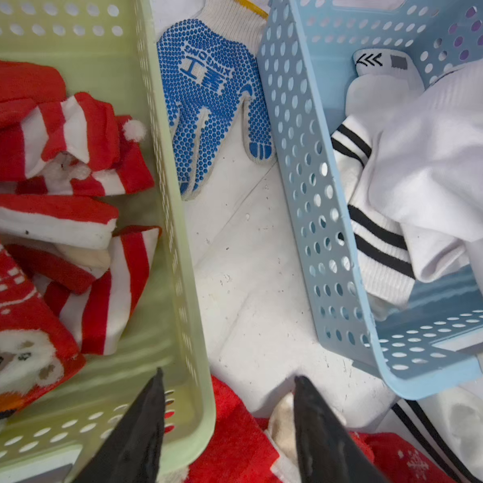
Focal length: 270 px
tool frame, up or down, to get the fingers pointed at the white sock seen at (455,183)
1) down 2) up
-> 2) up
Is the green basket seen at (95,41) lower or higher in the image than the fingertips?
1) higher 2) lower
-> 1) higher
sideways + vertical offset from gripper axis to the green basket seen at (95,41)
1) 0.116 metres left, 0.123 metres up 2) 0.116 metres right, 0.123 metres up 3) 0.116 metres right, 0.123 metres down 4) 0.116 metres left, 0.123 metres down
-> 1) 0.116 metres left, 0.123 metres up
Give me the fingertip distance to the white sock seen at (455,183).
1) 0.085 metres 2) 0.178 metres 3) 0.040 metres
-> 2) 0.178 metres
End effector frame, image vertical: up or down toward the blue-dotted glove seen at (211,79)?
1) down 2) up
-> 2) up
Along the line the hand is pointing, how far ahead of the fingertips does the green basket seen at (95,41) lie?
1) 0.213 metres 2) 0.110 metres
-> 1) 0.213 metres
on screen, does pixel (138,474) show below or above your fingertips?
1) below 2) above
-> 1) below
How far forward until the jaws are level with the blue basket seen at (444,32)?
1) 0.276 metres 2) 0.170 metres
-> 1) 0.276 metres
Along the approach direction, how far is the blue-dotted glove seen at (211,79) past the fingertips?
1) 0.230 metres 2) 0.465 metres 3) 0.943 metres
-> 1) 0.230 metres
